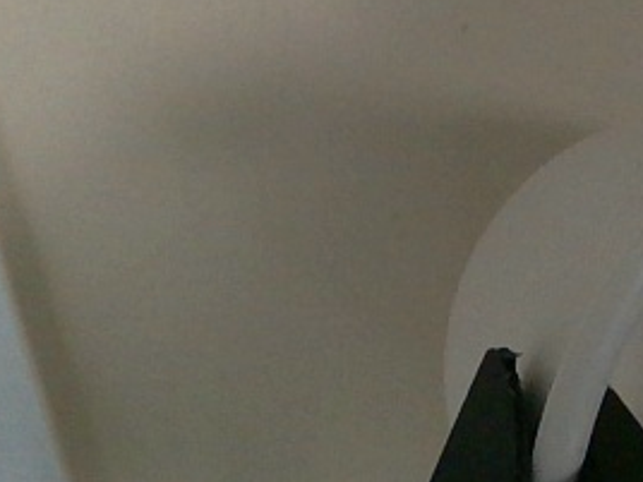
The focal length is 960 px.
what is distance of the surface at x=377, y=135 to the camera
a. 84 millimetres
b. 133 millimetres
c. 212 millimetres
c
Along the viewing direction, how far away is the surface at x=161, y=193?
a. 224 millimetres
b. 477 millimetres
a
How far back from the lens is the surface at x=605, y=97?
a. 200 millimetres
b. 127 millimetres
a
